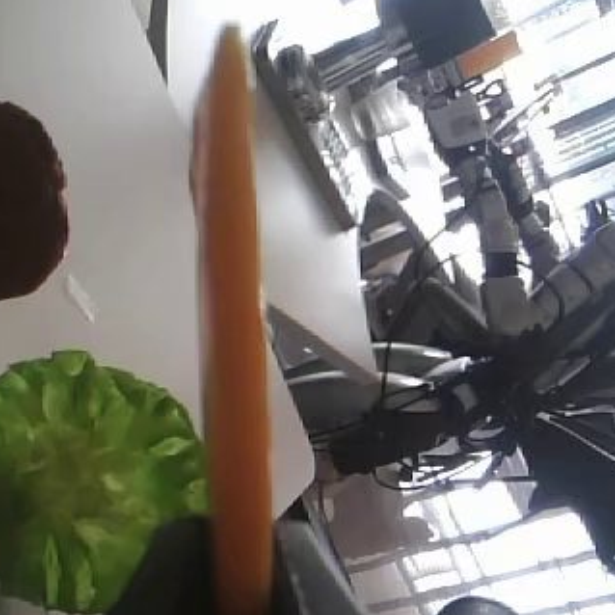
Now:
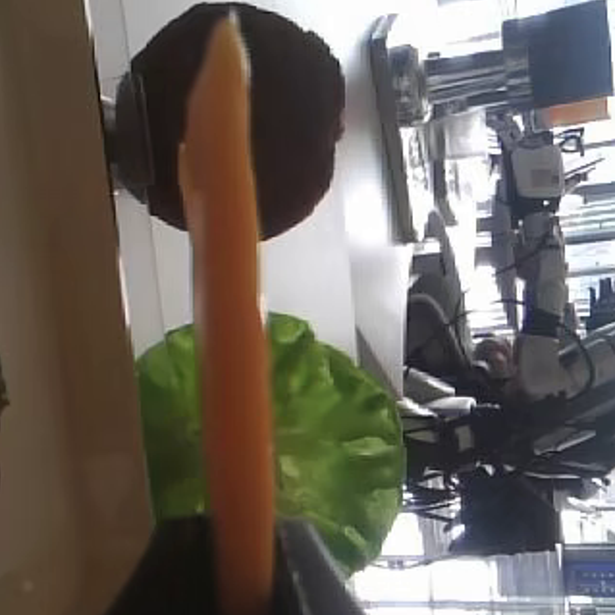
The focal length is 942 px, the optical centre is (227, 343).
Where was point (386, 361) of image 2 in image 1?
[345, 345]
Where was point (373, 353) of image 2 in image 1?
[324, 343]
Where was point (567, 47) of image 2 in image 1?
[438, 4]
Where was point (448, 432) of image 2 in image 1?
[448, 396]
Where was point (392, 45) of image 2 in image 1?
[277, 50]
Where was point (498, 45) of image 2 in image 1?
[378, 21]
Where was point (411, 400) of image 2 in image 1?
[401, 374]
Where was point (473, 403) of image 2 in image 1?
[468, 362]
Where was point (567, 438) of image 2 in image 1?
[564, 371]
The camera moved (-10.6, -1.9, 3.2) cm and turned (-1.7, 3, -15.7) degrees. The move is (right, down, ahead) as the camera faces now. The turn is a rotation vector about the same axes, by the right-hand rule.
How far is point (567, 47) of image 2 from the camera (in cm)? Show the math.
Match in image 1: (438, 4)
Lens distortion: small
Corrected for the turn = (438, 4) rotated by (1.7, -3, 15.7) degrees = (476, 40)
Disparity in x = 476 − 567 = -91 px
Pixels from centre = 476 − 227 = 249 px
Depth = (focal length × move right − pixels from centre × move ahead) ÷ disparity = (942 × (-10.6) − 249 × 3.2) ÷ (-91) = (-9985.2 − 796.8) ÷ (-91) = -10782 ÷ (-91) = 118.5 cm
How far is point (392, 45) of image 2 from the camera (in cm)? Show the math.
Match in image 1: (277, 50)
Lens distortion: small
Corrected for the turn = (277, 50) rotated by (1.7, -3, 15.7) degrees = (310, 38)
Disparity in x = 310 − 392 = -82 px
Pixels from centre = 310 − 227 = 83 px
Depth = (focal length × move right − pixels from centre × move ahead) ÷ disparity = (942 × (-10.6) − 83 × 3.2) ÷ (-82) = (-9985.2 − 265.6) ÷ (-82) = -10250.8 ÷ (-82) = 125.0 cm
